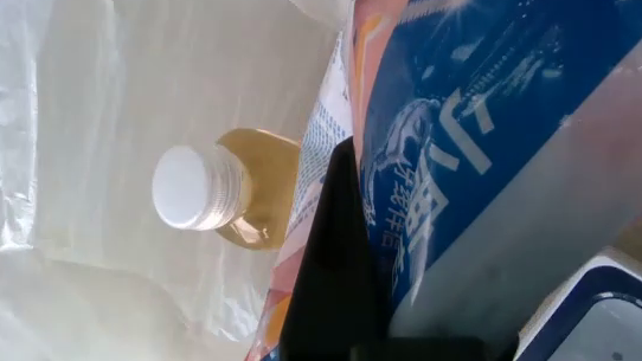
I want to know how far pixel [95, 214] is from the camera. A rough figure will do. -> around 22 centimeters
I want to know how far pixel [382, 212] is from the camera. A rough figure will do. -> around 8 centimeters
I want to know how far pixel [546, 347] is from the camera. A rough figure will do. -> around 19 centimeters
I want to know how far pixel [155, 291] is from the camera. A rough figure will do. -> around 27 centimeters
